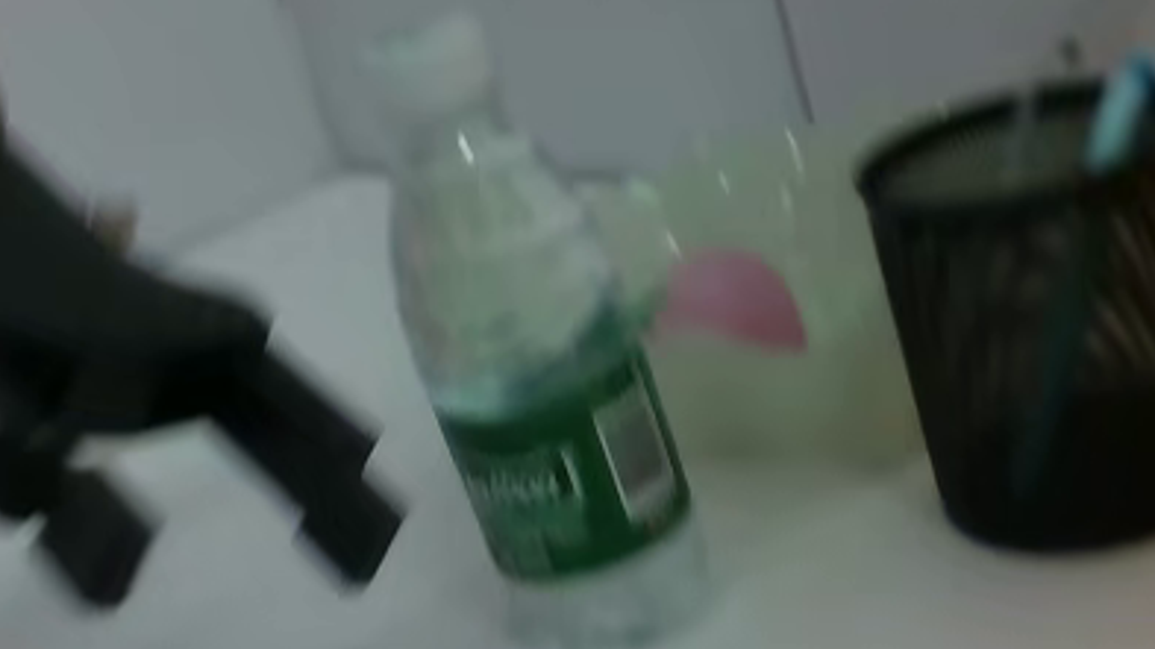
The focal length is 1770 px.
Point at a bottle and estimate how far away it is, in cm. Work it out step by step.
Pixel: (527, 350)
Endpoints: (417, 32), (631, 645)
Apparent size = √((631 - 417)² + (645 - 32)²) = 649 px
True size ≈ 17.6 cm
Distance from the camera = focal length × true size / apparent size = 1770 × 17.6 / 649 = 48.0 cm
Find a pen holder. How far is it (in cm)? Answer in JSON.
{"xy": [1050, 283], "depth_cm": 42.9}
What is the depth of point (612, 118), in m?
0.878
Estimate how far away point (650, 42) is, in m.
0.830
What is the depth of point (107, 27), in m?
1.019
